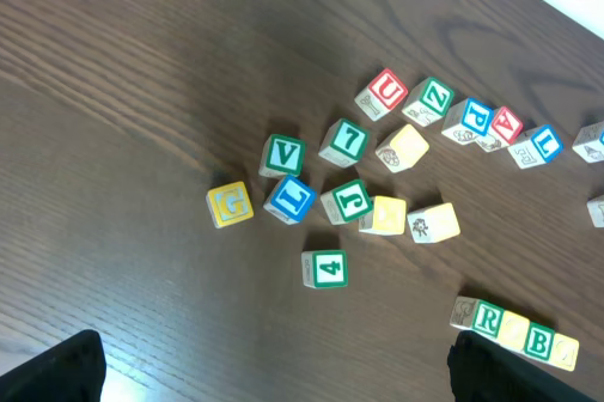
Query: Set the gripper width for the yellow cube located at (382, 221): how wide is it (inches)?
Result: approximately 1.4 in
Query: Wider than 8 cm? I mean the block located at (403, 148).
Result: no
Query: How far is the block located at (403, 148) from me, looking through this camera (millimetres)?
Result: approximately 349 mm
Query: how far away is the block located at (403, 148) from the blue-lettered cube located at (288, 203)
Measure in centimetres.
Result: approximately 11.9 cm
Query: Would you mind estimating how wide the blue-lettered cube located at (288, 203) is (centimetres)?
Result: approximately 3.4 cm
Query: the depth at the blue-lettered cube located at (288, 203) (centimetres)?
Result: approximately 32.0 cm
